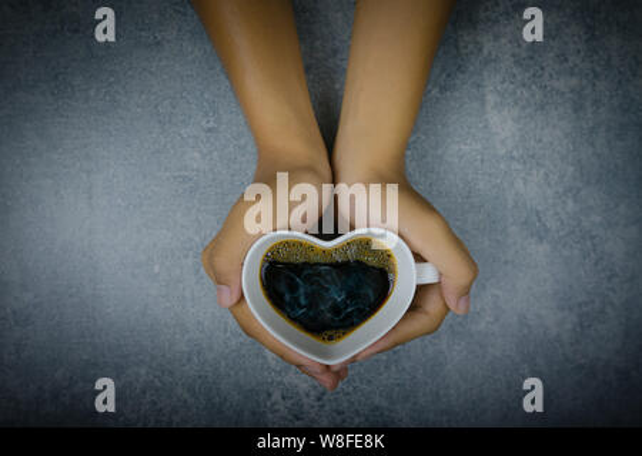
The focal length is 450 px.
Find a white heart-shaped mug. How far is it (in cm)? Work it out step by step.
Pixel: (364, 329)
Edges: (247, 304), (438, 281)
Apparent size = sqrt((438 - 247)^2 + (304 - 281)^2) = 192 px
Real size ≈ 13.0 cm
Distance = focal length * real size / apparent size = 450 * 13.0 / 192 = 30.5 cm
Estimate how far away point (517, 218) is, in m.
0.418
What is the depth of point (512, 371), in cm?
42.7
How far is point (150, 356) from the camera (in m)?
0.416
